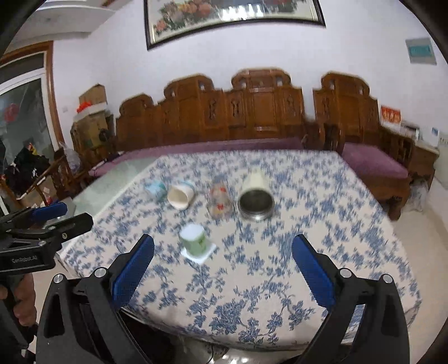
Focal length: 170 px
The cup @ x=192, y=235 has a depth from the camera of 32.5 centimeters.
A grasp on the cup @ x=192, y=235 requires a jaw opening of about 4.8 centimeters.
